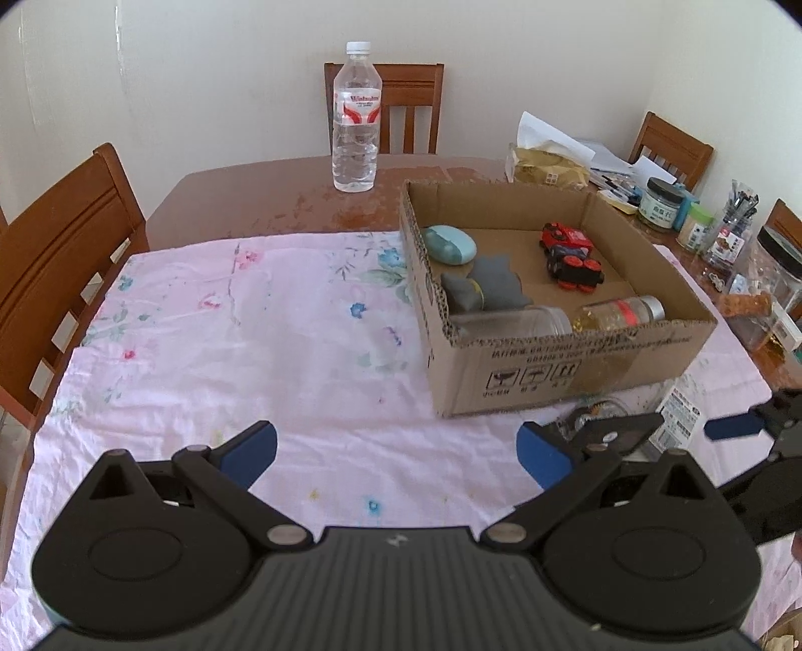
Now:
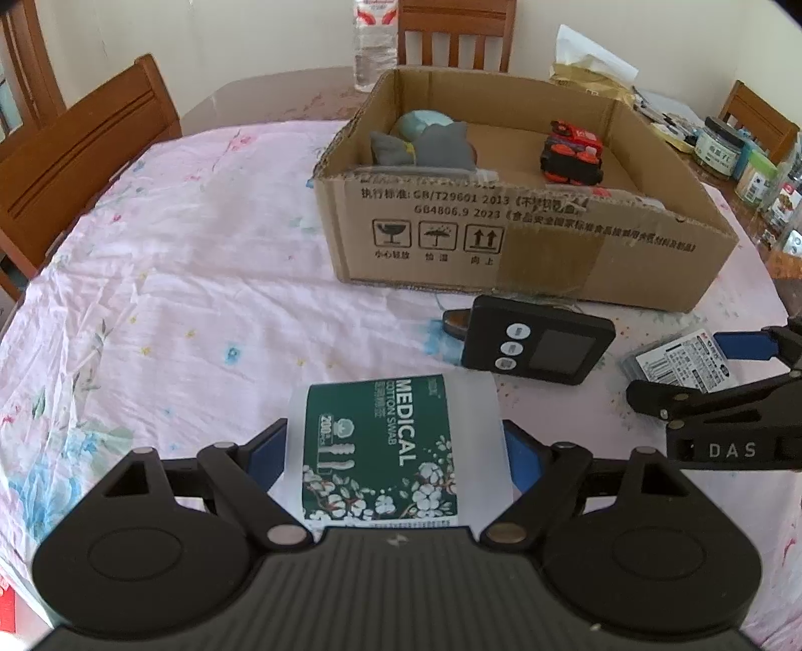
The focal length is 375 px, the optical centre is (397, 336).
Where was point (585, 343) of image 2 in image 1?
[640, 434]
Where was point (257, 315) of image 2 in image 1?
[380, 464]
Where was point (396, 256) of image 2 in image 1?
[499, 393]
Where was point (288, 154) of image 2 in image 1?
[312, 276]
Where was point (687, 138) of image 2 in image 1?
[630, 199]
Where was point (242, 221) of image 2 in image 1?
[306, 362]
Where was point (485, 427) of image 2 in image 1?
hidden
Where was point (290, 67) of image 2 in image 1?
[223, 149]
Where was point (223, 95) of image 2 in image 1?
[188, 193]
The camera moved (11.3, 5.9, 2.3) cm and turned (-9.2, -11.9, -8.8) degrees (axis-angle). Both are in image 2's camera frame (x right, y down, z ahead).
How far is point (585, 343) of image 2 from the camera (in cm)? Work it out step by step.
Match in image 1: (640, 434)
Lens distortion: too large to triangulate
Estimated depth ≈ 15.7 cm
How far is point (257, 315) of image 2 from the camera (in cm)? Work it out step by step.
Match in image 1: (380, 464)
Lens distortion: small
Without the rotation = (380, 464) rotated by (9.2, 11.9, 8.8) degrees = (443, 402)
Disparity in x = 443 − 257 = 186 px
Pixels from centre = 443 − 397 = 46 px
Depth = (focal length × move right − pixels from centre × move ahead) / disparity = (375 × 11.3 − 46 × 2.3) / 186 = (4237.5 − 105.8) / 186 = 4131.7 / 186 = 22.2 cm
